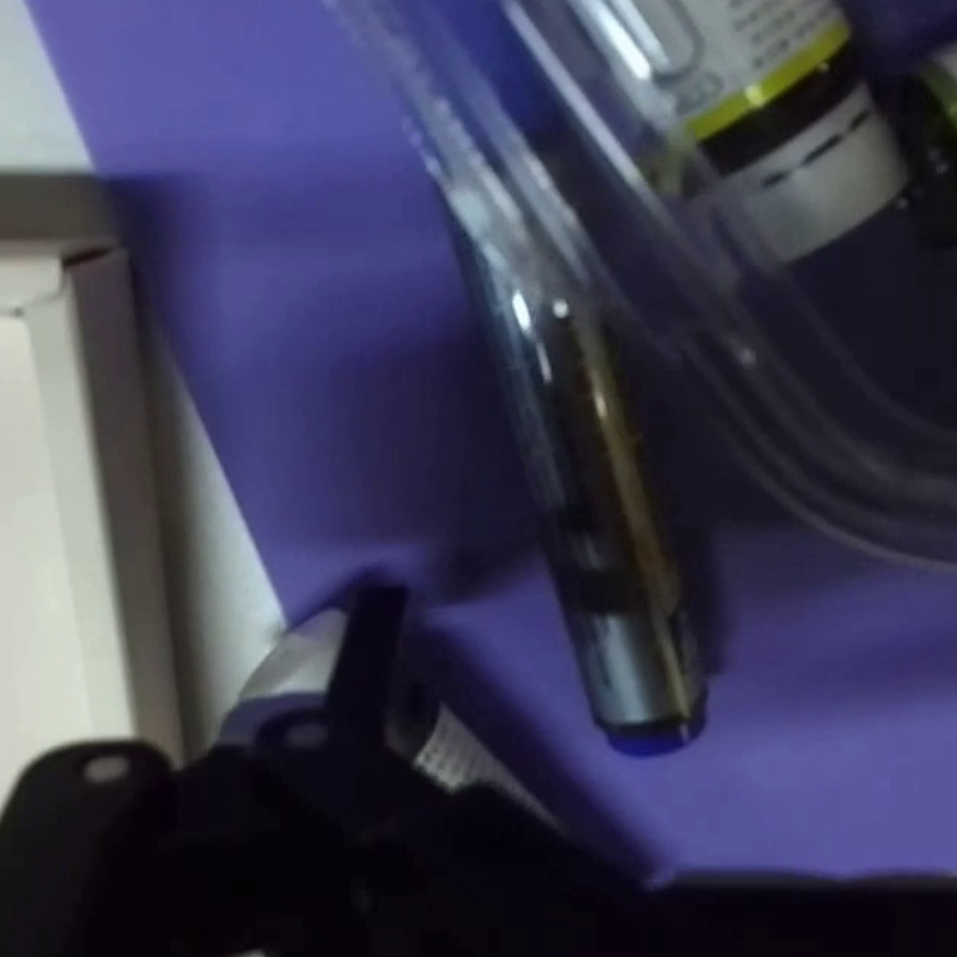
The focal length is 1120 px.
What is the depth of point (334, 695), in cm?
12.6
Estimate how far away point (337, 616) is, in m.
0.17
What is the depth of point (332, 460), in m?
0.17
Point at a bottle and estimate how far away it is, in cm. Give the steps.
Position in the image: (720, 26)
Opposite edges: (667, 111), (843, 12)
Size in pixels = √((843 − 667)² + (111 − 12)²) = 202 px
True size ≈ 2.3 cm
Distance from the camera = focal length × true size / size in pixels = 1120 × 2.3 / 202 = 12.8 cm
